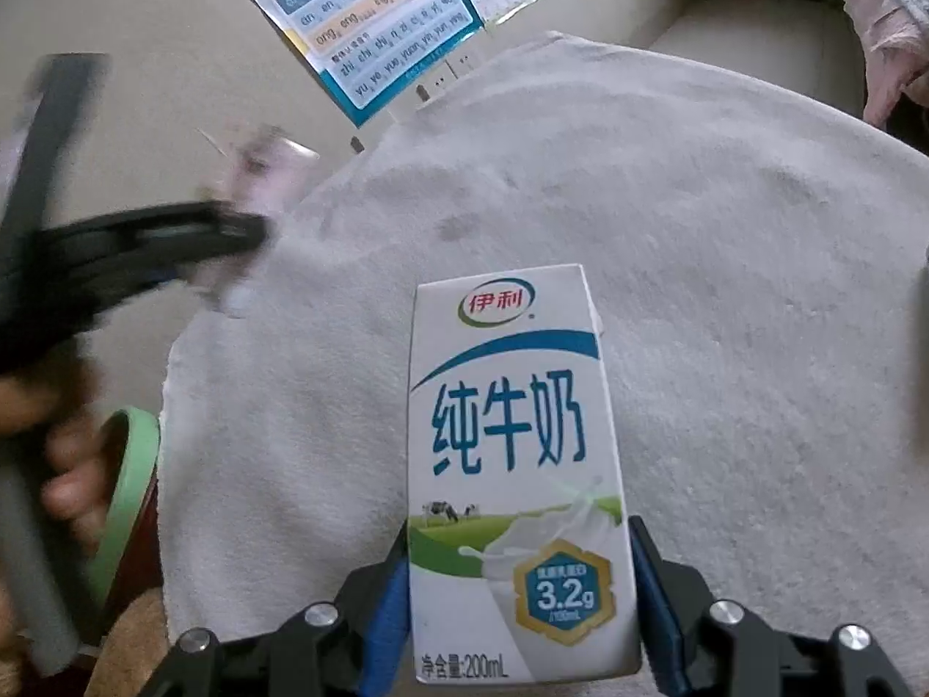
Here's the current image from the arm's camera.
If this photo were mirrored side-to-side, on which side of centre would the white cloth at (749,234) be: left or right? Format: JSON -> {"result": "left"}
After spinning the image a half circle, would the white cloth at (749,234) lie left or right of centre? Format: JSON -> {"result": "left"}
